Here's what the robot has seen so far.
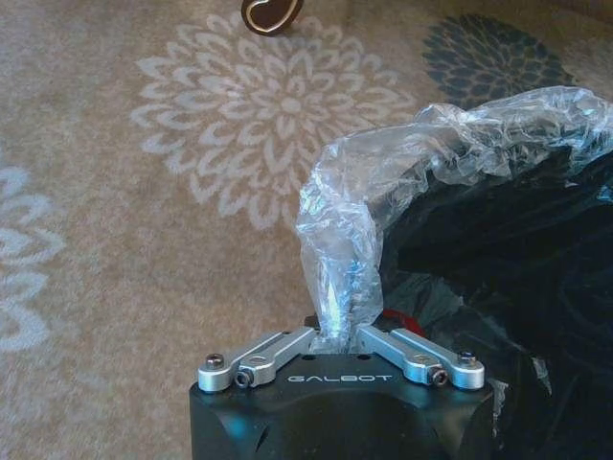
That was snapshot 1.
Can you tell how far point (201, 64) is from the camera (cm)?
Roughly 58.9 cm from the viewpoint.
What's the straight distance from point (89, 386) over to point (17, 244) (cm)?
Roughly 17.9 cm.
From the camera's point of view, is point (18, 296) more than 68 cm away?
No
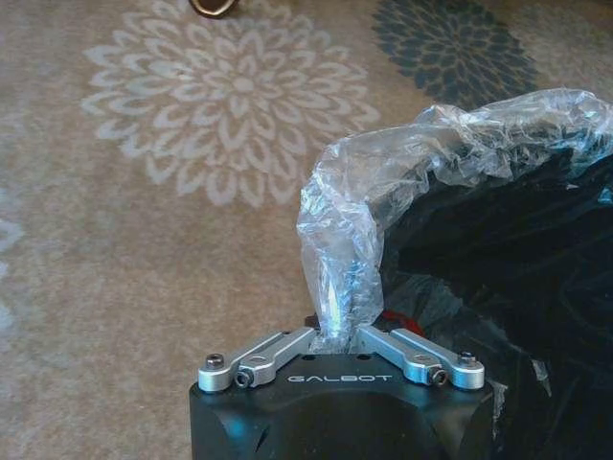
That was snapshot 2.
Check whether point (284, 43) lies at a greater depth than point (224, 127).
Yes
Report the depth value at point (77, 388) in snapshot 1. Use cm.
Approximately 37.5 cm.
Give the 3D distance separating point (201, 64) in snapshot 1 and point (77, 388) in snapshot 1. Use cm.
Best guess: 47.7 cm.
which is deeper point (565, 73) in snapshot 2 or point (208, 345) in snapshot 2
Farther: point (565, 73) in snapshot 2
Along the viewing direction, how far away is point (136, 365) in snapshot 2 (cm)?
Maybe 40.5 cm.
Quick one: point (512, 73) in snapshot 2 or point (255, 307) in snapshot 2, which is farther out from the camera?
Point (512, 73) in snapshot 2 lies farther out.
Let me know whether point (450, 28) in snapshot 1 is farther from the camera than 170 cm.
No
